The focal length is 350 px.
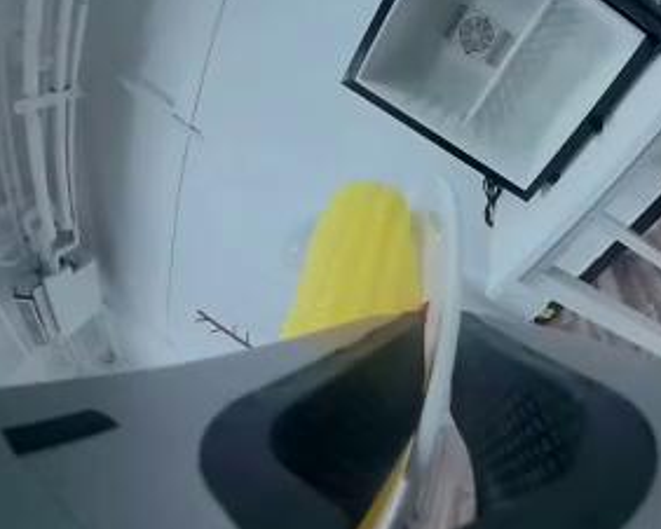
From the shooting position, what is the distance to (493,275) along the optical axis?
0.72 metres

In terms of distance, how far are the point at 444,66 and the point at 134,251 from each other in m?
2.98

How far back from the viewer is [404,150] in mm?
1348

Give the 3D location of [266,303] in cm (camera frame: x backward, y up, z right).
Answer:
(-242.4, -24.9, -40.8)

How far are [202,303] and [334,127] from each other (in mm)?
1916

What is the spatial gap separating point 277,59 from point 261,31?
0.15m

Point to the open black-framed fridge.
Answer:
(521,26)

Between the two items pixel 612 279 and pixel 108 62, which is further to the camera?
pixel 108 62

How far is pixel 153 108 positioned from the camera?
1928 millimetres

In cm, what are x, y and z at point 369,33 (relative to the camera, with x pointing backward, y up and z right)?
(-55.9, 41.7, 5.2)

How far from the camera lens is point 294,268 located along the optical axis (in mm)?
1830

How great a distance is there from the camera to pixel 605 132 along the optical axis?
0.46 metres

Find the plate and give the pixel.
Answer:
[437,342]

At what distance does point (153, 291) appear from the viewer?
322.6cm

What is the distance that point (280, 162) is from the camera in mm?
1684

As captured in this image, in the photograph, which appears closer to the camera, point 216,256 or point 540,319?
point 540,319

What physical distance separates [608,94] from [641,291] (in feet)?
3.32

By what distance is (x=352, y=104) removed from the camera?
4.354 ft

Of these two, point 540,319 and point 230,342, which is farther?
point 230,342
